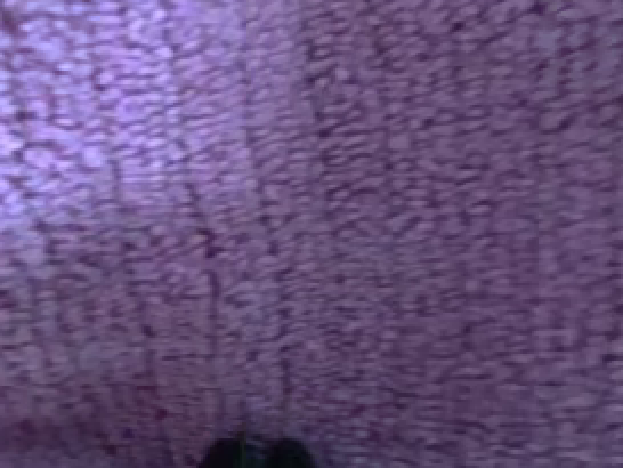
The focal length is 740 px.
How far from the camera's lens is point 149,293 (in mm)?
83

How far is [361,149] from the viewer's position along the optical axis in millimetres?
77

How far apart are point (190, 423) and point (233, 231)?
0.03 m

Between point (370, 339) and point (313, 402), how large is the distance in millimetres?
11

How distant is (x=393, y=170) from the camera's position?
0.255 feet

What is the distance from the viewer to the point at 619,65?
0.235 feet

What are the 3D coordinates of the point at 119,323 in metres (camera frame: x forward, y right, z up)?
(0.085, -0.022, -0.010)

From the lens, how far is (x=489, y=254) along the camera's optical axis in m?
0.08

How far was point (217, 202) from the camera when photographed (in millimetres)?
79

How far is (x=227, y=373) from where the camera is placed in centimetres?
8.8

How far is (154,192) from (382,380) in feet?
0.11

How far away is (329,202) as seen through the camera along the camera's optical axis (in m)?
0.08

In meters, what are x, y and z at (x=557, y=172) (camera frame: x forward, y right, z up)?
(0.076, 0.024, 0.006)

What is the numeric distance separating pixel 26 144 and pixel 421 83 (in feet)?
0.13

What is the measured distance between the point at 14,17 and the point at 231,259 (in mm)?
34

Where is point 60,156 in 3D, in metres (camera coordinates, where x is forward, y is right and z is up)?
(0.075, -0.026, 0.008)

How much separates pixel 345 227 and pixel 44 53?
3.6 cm

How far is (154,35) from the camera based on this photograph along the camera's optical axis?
0.07 metres
